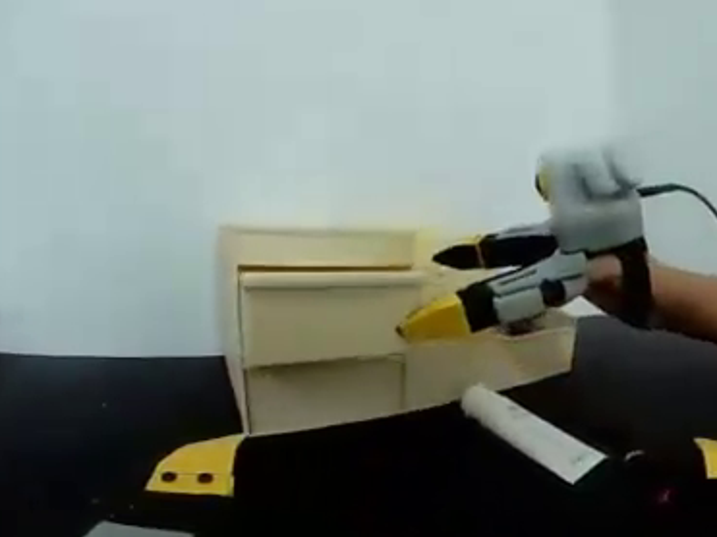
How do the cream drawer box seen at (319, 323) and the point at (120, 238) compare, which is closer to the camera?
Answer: The cream drawer box seen at (319, 323)
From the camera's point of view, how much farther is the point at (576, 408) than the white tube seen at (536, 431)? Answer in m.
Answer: 0.064m
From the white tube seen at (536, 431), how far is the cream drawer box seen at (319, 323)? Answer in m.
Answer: 0.163m
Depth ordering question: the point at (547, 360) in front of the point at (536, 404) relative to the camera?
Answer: No
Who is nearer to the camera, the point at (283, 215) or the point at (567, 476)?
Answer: The point at (567, 476)
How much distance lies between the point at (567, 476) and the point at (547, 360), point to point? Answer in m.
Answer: 0.199m
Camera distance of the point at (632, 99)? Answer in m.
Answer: 0.642m
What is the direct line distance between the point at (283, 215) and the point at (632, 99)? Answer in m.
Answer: 0.713m
